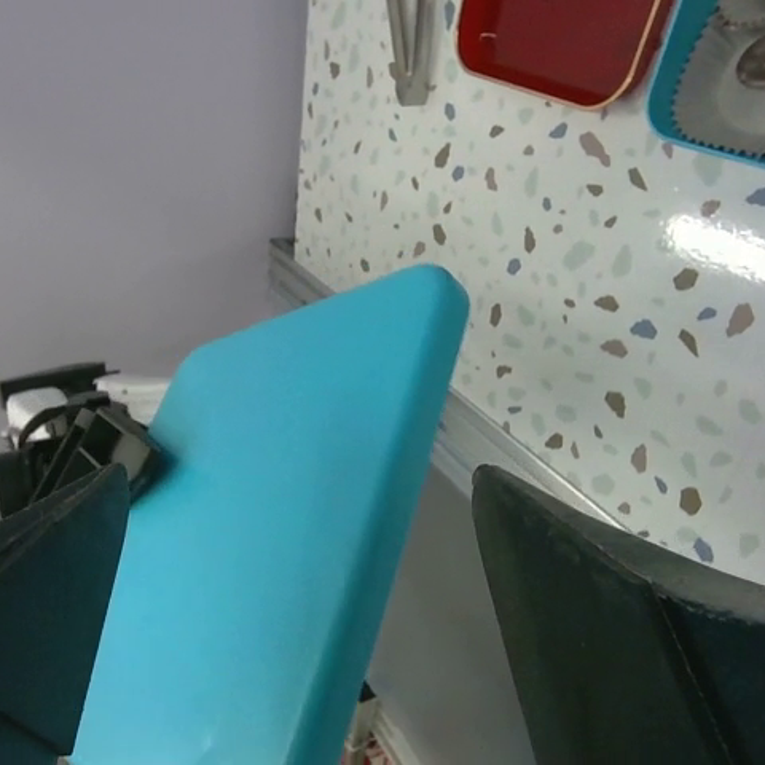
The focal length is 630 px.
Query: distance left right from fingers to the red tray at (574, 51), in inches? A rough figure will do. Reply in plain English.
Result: Should be 7 inches to the right.
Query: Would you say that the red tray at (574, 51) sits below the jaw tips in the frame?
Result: No.
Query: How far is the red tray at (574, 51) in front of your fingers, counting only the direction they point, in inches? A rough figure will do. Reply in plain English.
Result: 14 inches more.
